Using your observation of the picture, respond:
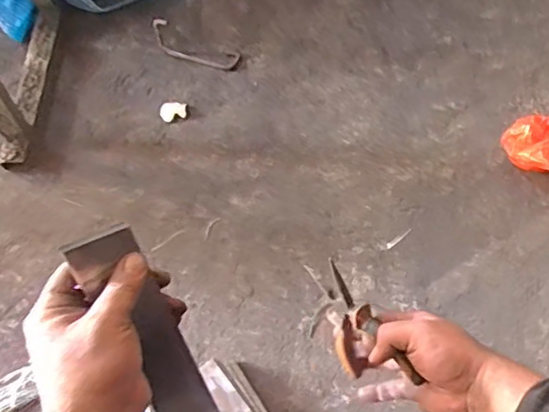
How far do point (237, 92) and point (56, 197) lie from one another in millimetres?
412

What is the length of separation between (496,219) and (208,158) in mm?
599

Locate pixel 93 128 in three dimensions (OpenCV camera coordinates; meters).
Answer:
(-0.343, -0.153, 1.262)

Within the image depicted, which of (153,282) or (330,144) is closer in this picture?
(153,282)

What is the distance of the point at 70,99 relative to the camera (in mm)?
1309

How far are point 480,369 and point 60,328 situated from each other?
0.331 meters

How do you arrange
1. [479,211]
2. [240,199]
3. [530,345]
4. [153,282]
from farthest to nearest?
[240,199], [479,211], [530,345], [153,282]

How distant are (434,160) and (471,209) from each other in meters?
0.156

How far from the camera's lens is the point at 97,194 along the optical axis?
1.242 meters

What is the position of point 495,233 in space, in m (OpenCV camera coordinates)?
(0.436, 0.054, 1.046)

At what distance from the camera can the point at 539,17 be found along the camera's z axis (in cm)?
127.5

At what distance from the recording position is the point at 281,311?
107.4cm

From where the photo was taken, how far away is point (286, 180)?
1.182 metres

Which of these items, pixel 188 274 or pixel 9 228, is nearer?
pixel 188 274

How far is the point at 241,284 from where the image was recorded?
3.625 feet

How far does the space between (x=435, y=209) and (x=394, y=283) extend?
6.56 inches

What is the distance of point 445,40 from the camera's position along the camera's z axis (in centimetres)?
128.4

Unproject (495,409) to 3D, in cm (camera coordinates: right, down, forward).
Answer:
(18.1, 16.9, 43.1)

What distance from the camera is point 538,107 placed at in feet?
3.855

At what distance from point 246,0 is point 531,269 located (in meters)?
0.907

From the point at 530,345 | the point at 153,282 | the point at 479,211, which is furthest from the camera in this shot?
the point at 479,211

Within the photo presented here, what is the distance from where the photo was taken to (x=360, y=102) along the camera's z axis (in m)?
1.230

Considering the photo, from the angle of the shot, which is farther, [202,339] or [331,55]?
[331,55]
